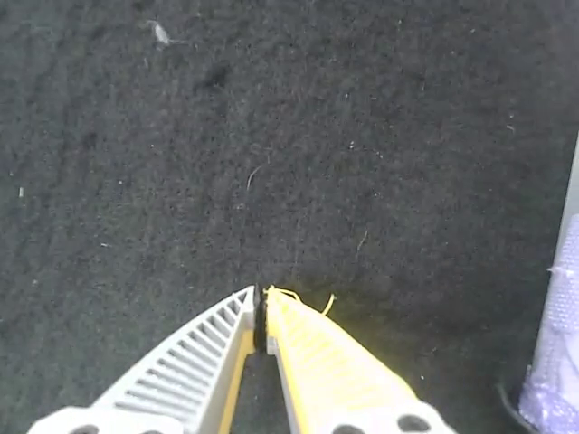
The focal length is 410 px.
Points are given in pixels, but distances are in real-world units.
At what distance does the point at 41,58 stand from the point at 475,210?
0.170 metres

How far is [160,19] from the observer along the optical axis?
15.6 centimetres

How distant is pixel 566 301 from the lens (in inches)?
5.25

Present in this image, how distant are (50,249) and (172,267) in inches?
1.83

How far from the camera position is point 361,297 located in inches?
5.58

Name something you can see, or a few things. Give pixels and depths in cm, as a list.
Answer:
- pouch (556, 394): 13.0 cm

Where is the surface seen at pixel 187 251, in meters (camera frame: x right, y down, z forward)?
(-0.033, 0.014, 0.148)

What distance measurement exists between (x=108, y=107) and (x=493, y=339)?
159 mm

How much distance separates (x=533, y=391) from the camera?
13.2 centimetres

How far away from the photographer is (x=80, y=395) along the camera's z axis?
14.7 cm

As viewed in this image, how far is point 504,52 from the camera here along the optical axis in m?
0.145

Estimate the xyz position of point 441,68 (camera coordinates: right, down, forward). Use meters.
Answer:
(0.057, -0.051, 0.146)

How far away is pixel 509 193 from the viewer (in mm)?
141

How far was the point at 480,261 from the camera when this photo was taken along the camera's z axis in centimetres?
13.9
